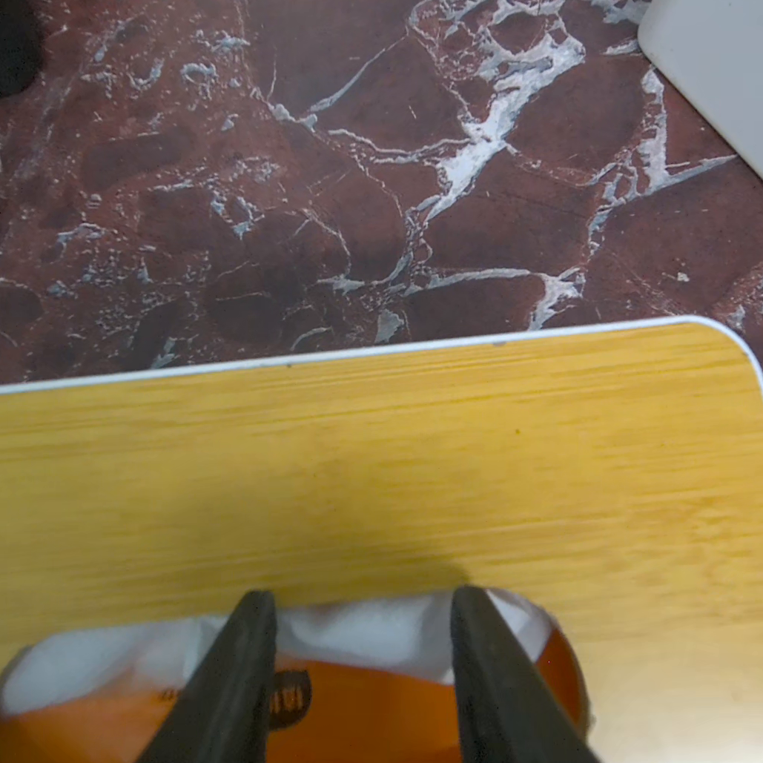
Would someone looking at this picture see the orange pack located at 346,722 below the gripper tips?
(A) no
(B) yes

(B) yes

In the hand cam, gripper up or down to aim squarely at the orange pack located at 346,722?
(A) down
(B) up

(A) down

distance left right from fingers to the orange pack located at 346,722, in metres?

left: 0.003 metres

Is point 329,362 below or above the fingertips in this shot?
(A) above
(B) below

(A) above

